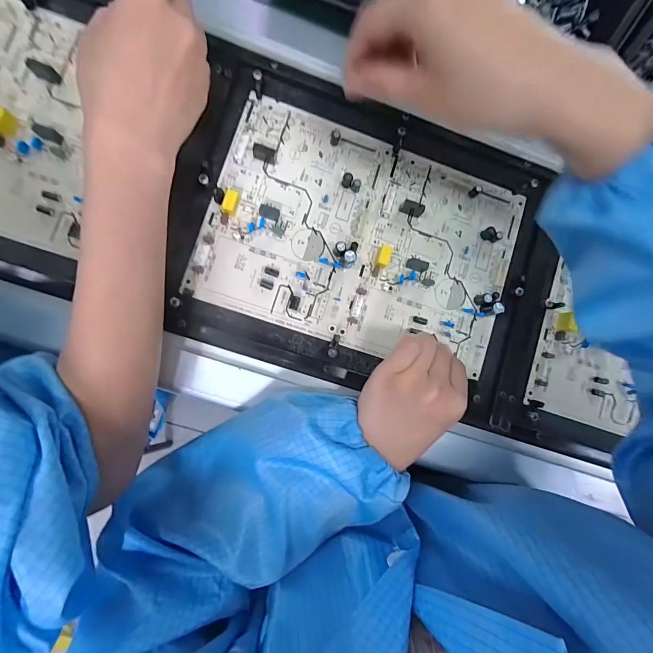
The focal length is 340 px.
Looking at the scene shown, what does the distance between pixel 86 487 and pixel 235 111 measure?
31.8cm

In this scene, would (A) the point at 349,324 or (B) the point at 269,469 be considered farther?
(A) the point at 349,324

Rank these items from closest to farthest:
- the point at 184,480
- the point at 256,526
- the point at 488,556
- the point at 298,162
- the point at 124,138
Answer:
the point at 124,138 → the point at 488,556 → the point at 256,526 → the point at 184,480 → the point at 298,162

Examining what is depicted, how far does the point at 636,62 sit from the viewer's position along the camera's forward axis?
31.1 cm

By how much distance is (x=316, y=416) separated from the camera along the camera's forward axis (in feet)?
0.805

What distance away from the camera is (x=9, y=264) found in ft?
0.950

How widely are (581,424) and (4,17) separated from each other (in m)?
0.640

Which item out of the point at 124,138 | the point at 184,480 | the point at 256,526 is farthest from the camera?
the point at 184,480

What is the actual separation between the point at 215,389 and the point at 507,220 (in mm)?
433

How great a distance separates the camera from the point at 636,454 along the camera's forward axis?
0.247 meters

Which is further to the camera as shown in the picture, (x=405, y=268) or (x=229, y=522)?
(x=405, y=268)

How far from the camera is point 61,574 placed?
15.9 cm

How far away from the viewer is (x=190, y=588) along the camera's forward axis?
0.245 m

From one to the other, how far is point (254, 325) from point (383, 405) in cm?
13.6

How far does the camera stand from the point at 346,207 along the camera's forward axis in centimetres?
32.5

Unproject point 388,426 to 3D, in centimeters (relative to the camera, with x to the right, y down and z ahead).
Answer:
(4.4, 7.1, 24.4)

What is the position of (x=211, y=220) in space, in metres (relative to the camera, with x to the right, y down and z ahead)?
(-0.104, -0.096, 0.310)

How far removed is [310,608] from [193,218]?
312 millimetres

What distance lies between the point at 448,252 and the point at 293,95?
0.210 m

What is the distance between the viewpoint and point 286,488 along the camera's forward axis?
0.798ft

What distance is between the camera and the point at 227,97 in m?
0.310

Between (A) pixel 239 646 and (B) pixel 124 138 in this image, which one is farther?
(A) pixel 239 646

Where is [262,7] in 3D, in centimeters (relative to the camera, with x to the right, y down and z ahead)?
(-6.1, -30.3, 32.5)
